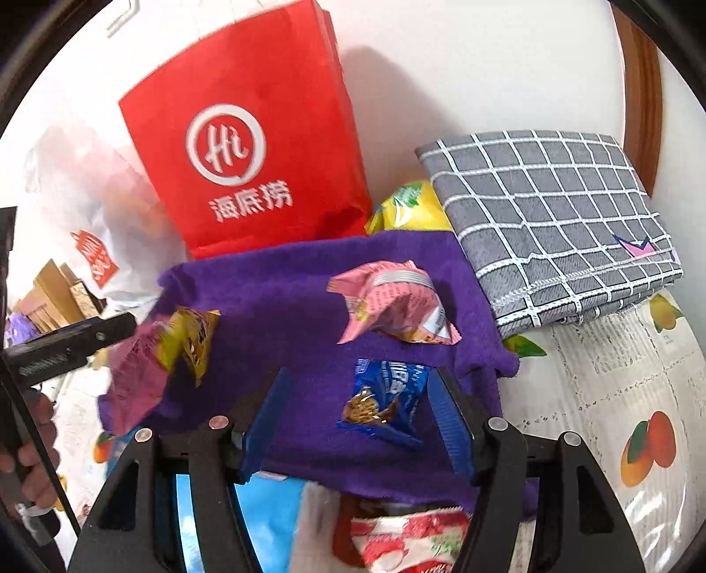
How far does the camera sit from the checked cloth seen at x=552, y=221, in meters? Estimated at 0.212 meters.
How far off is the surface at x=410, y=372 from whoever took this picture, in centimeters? 17.0 centimeters.
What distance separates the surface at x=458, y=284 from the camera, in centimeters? About 19.8 centimeters.
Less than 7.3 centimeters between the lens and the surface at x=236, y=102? No
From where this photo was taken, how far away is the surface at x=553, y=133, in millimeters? Maybe 230 millimeters.
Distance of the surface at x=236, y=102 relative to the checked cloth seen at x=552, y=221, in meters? approx 0.313 meters
